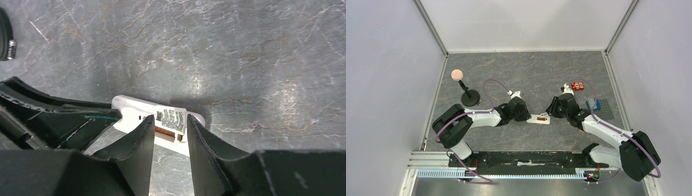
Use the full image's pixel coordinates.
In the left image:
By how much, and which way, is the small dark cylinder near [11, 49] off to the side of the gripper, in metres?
I'd say 0.336 metres left.
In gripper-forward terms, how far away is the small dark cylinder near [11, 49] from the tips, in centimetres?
Something like 23.3 centimetres.
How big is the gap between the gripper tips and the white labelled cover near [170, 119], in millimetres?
I'd put it at 32 millimetres.
